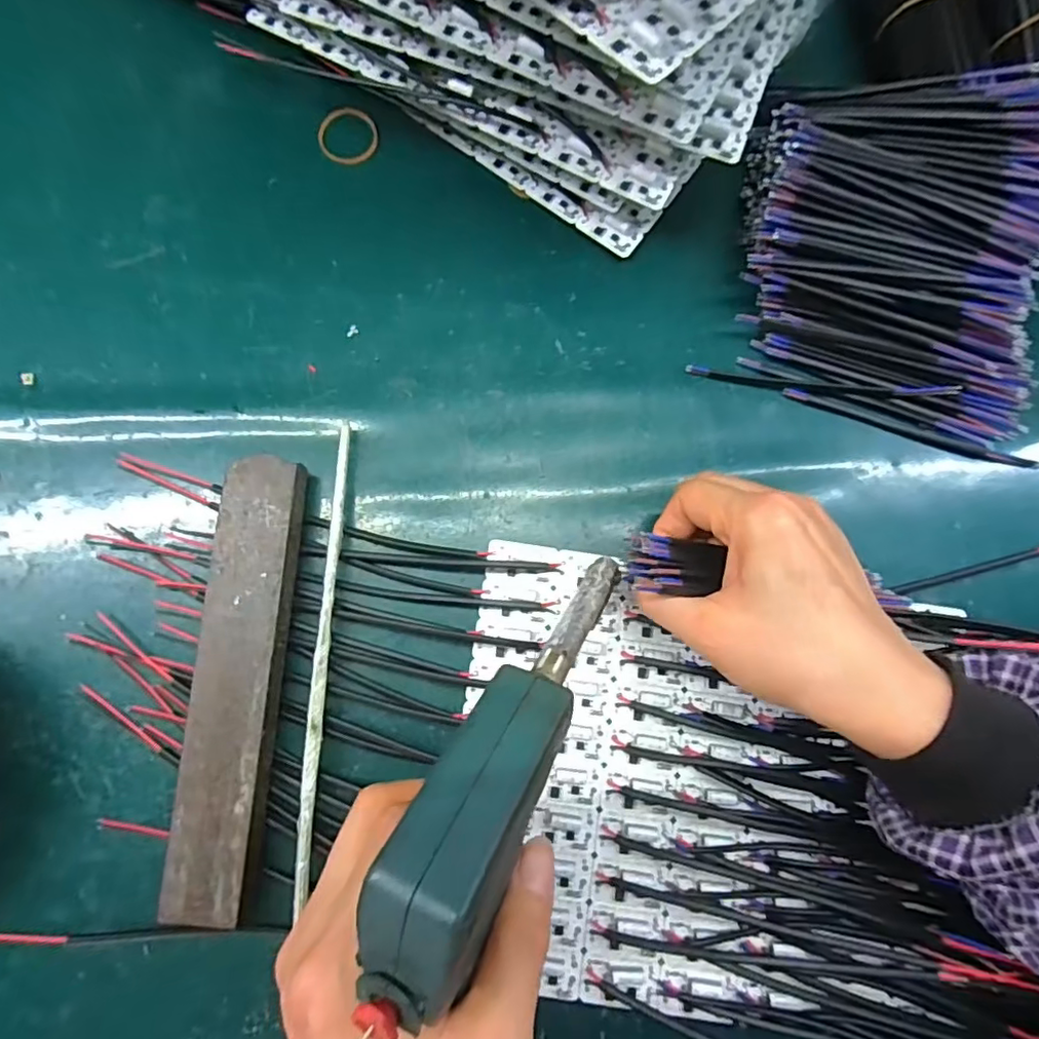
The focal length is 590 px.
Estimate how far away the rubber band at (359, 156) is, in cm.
33.1
